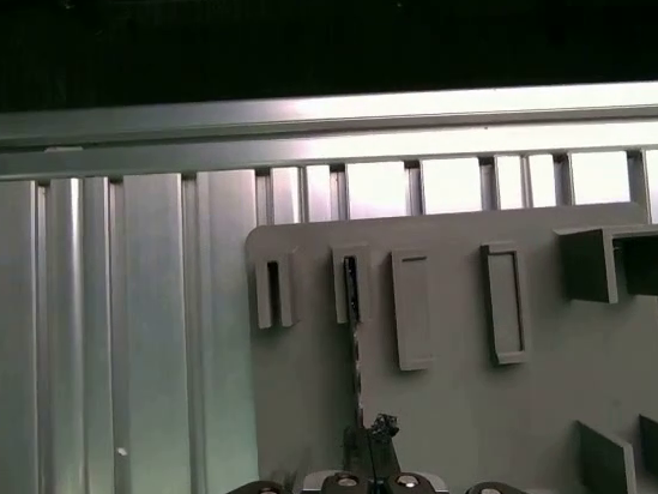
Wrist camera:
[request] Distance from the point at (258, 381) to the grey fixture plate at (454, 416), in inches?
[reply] 4.0 in.
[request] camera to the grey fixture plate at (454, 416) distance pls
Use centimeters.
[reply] 23.8 cm.
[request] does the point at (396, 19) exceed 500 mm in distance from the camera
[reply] Yes.
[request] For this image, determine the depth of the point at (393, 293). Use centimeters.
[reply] 23.5 cm.
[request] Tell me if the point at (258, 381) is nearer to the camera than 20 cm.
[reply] No.
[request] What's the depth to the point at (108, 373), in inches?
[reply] 9.8 in.
